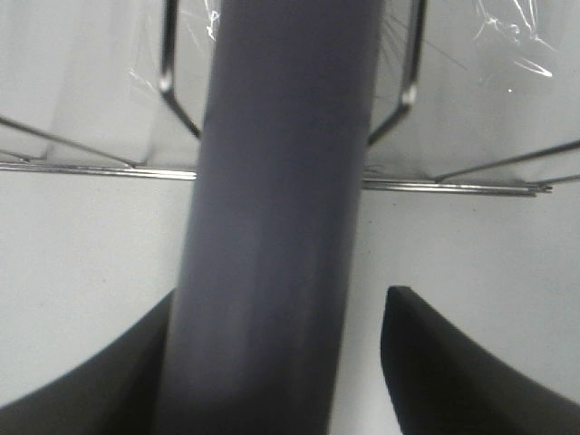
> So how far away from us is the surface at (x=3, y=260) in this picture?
17.3 centimeters.
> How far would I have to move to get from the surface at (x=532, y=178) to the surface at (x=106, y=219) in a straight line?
16.0 centimeters.
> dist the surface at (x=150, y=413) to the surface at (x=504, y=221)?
14.2 centimeters.
